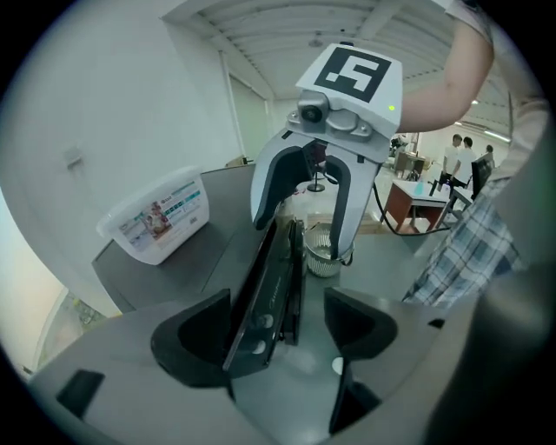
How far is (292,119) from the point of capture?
0.12 m

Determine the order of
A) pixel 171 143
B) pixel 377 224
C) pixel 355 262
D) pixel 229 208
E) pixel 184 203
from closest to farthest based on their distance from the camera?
1. pixel 184 203
2. pixel 229 208
3. pixel 171 143
4. pixel 355 262
5. pixel 377 224

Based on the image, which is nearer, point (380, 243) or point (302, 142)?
point (302, 142)

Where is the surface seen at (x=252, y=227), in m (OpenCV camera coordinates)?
(-0.036, 0.003, 0.195)

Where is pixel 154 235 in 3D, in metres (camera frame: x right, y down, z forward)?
(-0.160, 0.014, 0.135)

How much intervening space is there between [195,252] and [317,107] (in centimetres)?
23.2

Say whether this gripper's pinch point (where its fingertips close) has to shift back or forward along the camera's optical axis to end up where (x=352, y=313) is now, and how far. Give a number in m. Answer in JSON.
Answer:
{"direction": "back", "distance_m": 0.070}

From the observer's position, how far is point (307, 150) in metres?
0.13

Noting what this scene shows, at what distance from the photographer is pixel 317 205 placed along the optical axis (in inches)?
84.90

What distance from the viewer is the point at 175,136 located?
748mm

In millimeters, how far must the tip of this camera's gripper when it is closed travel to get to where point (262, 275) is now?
40

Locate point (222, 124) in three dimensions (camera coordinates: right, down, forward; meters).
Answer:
(-0.678, -1.289, 1.362)

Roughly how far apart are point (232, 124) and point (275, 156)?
2.11 metres

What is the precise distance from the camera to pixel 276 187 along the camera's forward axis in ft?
0.46

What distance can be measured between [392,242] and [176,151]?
2.15m

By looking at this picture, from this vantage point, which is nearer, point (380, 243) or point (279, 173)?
point (279, 173)

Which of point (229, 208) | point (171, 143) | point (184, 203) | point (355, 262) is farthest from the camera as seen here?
point (355, 262)

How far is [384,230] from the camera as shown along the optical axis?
4.357 ft

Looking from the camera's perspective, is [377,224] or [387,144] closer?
[387,144]

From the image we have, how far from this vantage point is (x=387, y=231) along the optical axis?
1.29 m

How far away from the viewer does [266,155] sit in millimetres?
136

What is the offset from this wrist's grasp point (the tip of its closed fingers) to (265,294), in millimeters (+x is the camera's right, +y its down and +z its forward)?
(-20, 26, 31)

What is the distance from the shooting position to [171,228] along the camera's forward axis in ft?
0.51

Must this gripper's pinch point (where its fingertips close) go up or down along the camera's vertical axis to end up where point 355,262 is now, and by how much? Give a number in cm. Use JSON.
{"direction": "down", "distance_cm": 26.6}

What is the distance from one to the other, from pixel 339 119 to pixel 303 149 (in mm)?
50

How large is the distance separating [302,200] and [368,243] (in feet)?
2.67

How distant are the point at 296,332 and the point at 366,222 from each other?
5.416 feet
